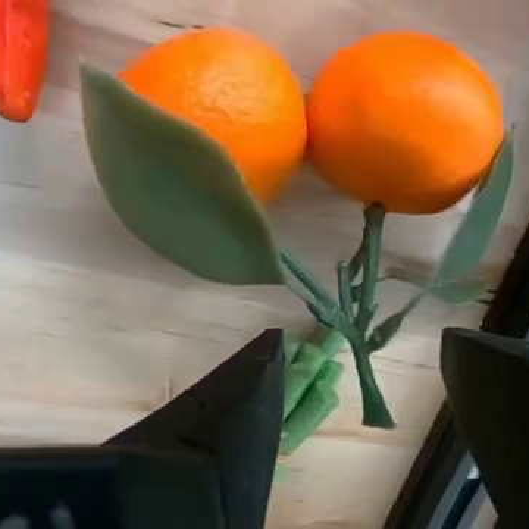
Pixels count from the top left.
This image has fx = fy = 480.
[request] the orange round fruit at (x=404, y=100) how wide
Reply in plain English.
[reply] I'd put it at 41 mm.
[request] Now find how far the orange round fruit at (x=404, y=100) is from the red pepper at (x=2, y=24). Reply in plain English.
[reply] That's roughly 80 mm.
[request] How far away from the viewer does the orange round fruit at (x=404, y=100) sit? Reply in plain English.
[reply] 93 mm from the camera.
